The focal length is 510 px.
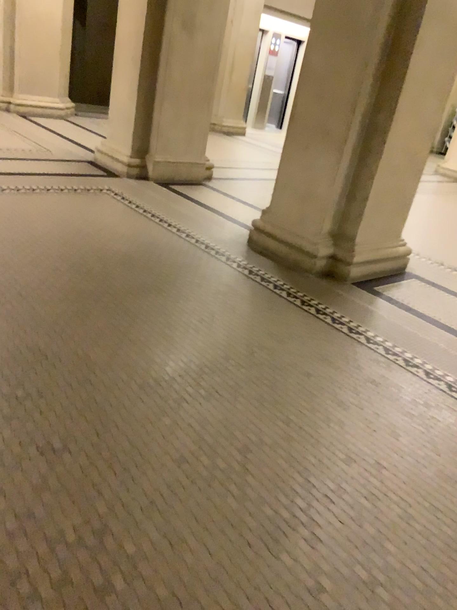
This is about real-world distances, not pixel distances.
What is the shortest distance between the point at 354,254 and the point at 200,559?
279 centimetres

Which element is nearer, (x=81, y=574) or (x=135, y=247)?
(x=81, y=574)

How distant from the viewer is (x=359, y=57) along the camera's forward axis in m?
3.28

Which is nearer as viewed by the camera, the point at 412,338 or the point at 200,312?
the point at 200,312

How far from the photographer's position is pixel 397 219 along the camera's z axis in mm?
3943

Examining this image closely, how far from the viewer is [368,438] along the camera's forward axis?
2055mm

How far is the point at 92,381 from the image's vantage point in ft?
6.72

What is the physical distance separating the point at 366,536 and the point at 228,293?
5.85 feet

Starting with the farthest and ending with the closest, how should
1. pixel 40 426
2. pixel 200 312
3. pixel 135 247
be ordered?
1. pixel 135 247
2. pixel 200 312
3. pixel 40 426

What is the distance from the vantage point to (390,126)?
3.39 m

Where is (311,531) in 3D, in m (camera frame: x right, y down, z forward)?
(0.26, 0.72, 1.57)

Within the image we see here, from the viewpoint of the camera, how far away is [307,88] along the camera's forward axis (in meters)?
3.58

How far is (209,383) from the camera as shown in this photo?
2205 millimetres

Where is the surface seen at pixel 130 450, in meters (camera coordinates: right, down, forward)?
(-0.33, 0.52, 1.74)

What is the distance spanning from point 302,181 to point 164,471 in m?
2.62

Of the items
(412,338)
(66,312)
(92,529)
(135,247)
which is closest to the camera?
(92,529)

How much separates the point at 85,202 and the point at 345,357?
2.69 m

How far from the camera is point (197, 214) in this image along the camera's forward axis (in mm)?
4656

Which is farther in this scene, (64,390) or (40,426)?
(64,390)

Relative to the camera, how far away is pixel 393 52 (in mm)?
3275

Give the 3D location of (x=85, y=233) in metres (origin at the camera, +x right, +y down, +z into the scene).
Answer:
(-1.01, -0.46, 3.61)

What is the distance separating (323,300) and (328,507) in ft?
5.90

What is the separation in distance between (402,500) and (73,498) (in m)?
1.10
